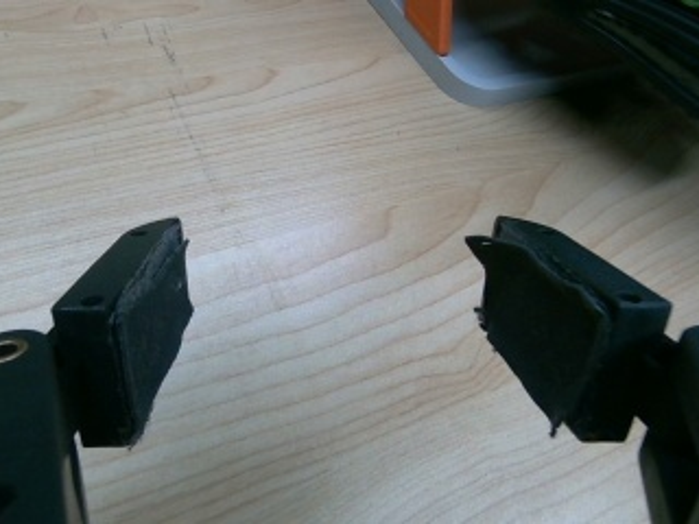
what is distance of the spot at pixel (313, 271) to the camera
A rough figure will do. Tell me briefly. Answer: About 18 centimetres from the camera.
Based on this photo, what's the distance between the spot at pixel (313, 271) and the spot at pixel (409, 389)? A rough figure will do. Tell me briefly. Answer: About 6 centimetres apart.
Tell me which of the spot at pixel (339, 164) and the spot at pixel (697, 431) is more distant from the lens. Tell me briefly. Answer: It would be the spot at pixel (339, 164).
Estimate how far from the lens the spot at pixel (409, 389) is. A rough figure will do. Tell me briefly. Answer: Looks like 17 centimetres.
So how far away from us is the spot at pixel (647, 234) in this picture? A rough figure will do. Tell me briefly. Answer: Approximately 25 centimetres.
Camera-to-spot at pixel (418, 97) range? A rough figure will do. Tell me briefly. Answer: Close to 26 centimetres.
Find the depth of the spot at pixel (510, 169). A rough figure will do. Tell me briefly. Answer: The depth is 25 centimetres.
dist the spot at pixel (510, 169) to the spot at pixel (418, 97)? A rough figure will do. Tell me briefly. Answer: Roughly 6 centimetres.
